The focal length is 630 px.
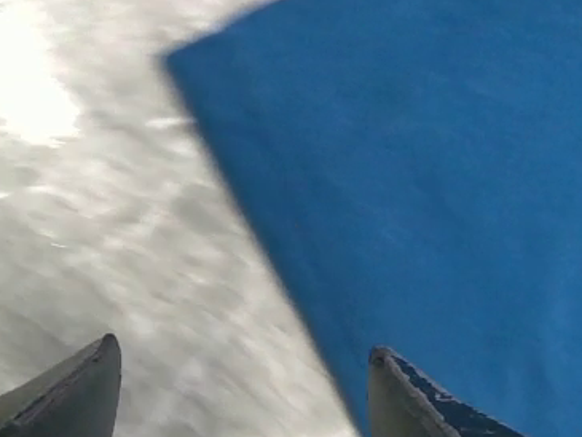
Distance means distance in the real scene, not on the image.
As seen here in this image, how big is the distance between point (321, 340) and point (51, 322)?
9.9cm

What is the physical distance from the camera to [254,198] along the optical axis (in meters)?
0.219

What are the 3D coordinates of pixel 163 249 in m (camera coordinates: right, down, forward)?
(-0.042, 0.010, 0.204)

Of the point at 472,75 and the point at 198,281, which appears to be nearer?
the point at 198,281

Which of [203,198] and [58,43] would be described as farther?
[203,198]

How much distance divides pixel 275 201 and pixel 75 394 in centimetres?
12.3

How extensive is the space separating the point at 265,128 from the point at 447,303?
0.110 metres

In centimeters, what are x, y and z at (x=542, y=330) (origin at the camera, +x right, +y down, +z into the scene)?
(11.8, 5.3, 29.3)

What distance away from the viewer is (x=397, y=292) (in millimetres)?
251

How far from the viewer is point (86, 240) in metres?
0.192

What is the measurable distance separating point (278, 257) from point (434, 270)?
0.072m

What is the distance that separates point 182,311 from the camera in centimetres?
20.9

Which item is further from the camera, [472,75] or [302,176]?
[472,75]

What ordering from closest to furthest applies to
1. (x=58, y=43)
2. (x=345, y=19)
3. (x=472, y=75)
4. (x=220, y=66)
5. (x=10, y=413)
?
(x=10, y=413), (x=58, y=43), (x=220, y=66), (x=345, y=19), (x=472, y=75)

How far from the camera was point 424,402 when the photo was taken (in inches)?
4.10

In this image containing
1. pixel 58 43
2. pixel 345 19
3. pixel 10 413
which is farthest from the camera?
pixel 345 19

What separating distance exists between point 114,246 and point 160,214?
0.018 meters

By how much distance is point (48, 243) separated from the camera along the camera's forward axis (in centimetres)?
18.6

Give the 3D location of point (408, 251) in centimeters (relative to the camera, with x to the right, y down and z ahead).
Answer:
(4.7, 1.3, 25.1)

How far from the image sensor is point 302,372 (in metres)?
0.234

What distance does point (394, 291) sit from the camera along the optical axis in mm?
250

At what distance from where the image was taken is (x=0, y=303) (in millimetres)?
181

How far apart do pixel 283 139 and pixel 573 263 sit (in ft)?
0.539
